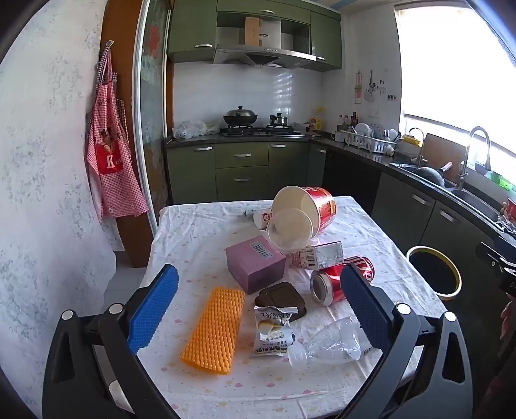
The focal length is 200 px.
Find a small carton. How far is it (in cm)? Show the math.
Location: (319, 257)
Endpoints: (313, 245), (317, 270)
Span in the image = sqrt((317 - 313)^2 + (270 - 245)^2) = 25 px
Real span: about 3.8 cm
Distance = focal length * real span / span in the image = 200 * 3.8 / 25 = 30.4 cm
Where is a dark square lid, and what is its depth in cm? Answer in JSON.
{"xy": [280, 299], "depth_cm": 28.3}
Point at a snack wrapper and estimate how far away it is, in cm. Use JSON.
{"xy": [273, 333], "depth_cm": 22.5}
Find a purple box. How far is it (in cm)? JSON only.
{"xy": [255, 262], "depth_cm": 32.0}
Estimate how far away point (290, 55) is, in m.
1.343
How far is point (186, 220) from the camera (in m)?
0.517
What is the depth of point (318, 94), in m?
2.020
